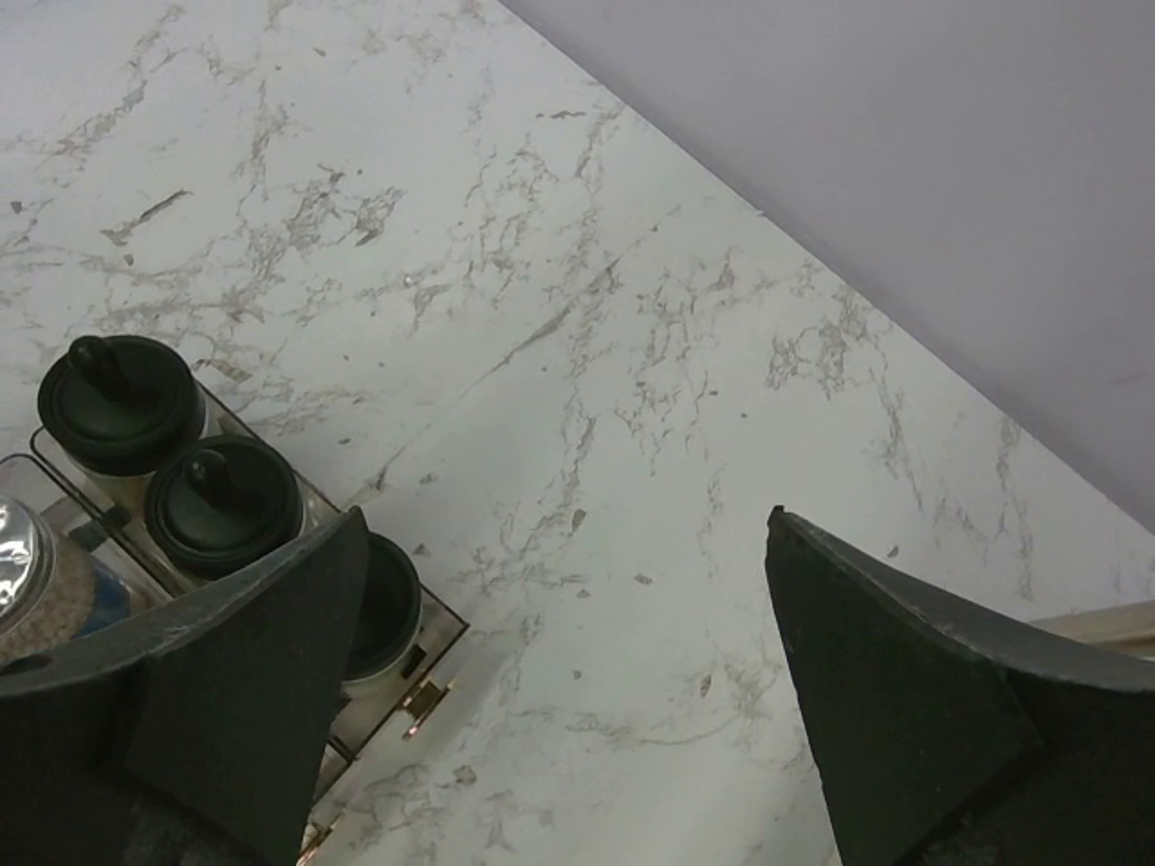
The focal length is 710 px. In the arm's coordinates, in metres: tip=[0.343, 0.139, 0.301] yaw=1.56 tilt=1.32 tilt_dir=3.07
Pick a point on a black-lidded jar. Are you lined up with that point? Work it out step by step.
Black-lidded jar: at (222, 504)
Spot straight below the gripper: (456, 686)
Offset right in the image ≈ -0.112 m
Offset up in the image ≈ 0.059 m
Image right, in the arm's axes = (cos(yaw), sin(yaw)) = (cos(1.56), sin(1.56)) = (0.011, 1.000)
Image up, in the arm's axes = (-sin(yaw), cos(yaw)) = (-1.000, 0.011)
Move = offset right × image right + offset up × image up = -0.112 × (0.011, 1.000) + 0.059 × (-1.000, 0.011) = (-0.060, -0.111) m
Target = tip + move = (0.343, 0.139) + (-0.060, -0.111) = (0.283, 0.028) m
Distance to move = √((-0.060)² + (-0.111)²) = 0.126 m
Lined up (within 0.02 m)? 0.126 ≥ 0.02, so no
